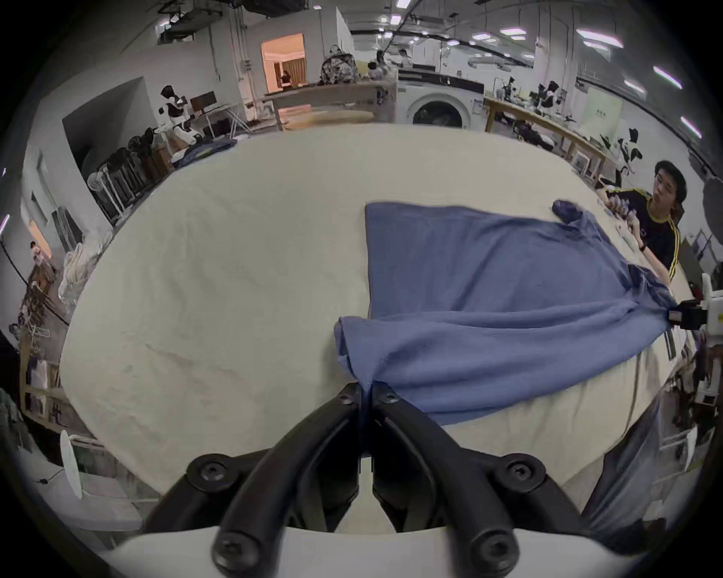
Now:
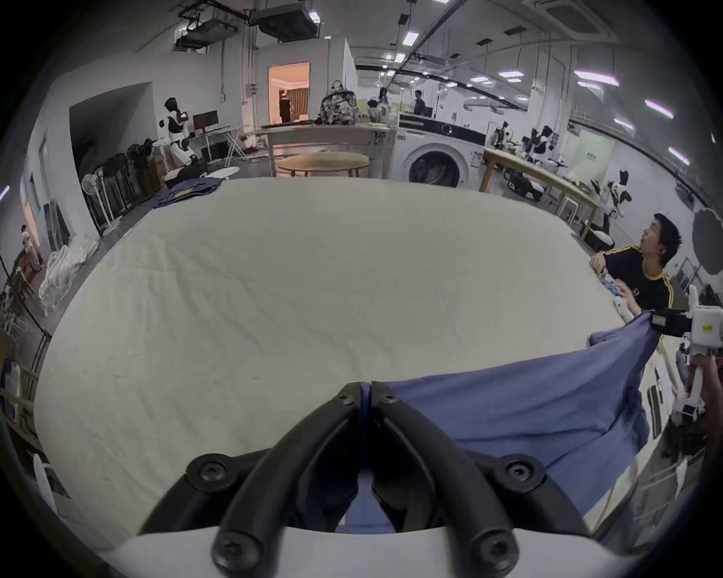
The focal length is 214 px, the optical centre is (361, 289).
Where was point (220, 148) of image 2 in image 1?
[222, 126]
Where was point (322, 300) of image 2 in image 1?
[352, 195]
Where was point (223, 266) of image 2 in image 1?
[257, 188]
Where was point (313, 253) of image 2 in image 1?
[337, 170]
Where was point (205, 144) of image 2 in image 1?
[206, 123]
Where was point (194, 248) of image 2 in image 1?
[225, 184]
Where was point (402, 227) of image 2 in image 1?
[413, 152]
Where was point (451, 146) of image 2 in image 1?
[451, 95]
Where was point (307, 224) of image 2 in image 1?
[327, 154]
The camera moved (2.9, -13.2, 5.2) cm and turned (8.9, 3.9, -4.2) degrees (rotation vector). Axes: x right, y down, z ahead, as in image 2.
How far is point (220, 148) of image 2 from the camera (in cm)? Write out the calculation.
Same point in image 1: (222, 126)
Lens distortion: too large to triangulate
Depth by eye ≈ 356.9 cm
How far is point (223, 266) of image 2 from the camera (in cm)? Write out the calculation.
Same point in image 1: (257, 188)
Lens distortion: too large to triangulate
Depth by eye ≈ 37.1 cm
